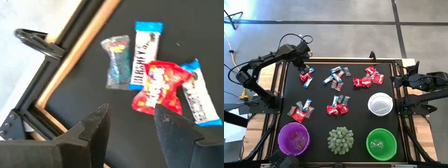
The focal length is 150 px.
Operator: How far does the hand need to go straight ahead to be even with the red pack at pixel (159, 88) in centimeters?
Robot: 8.3
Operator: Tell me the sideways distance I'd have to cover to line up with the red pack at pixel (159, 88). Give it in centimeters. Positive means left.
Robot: -4.0
